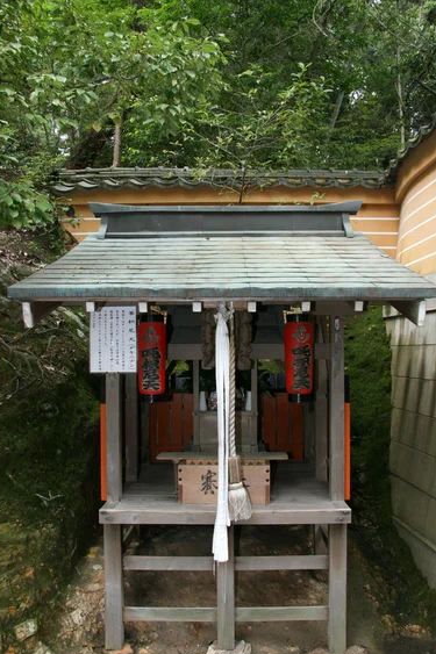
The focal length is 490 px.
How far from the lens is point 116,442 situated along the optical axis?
4.87 metres

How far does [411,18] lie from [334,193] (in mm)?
11337

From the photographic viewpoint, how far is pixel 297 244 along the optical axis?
500 cm

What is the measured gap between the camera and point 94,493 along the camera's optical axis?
6639 millimetres

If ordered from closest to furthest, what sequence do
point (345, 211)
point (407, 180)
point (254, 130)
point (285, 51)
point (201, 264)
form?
point (201, 264) → point (345, 211) → point (407, 180) → point (254, 130) → point (285, 51)

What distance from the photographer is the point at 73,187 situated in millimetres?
8379

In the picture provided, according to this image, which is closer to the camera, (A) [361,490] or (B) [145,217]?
(B) [145,217]

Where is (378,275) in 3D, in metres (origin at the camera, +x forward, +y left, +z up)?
(4.16, -1.37, 0.44)

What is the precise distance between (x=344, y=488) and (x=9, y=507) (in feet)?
11.8

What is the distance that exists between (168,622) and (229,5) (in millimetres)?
14792

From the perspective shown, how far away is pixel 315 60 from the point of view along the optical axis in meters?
14.7

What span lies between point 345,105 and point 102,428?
17094 millimetres

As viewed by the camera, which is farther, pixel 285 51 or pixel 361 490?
pixel 285 51

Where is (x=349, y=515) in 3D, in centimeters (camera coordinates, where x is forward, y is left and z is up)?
(473, -127, -183)

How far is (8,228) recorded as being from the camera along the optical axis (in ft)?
30.0

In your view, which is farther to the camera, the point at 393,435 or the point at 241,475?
the point at 393,435

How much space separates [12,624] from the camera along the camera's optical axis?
4632 millimetres

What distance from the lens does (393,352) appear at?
8217 mm

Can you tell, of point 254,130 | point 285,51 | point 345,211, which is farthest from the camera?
point 285,51

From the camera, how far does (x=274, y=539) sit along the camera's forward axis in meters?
6.72

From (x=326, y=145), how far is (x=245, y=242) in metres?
10.4

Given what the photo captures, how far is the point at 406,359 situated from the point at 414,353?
349 millimetres

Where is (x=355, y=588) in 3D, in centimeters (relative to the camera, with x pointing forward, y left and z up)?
(599, -168, -321)
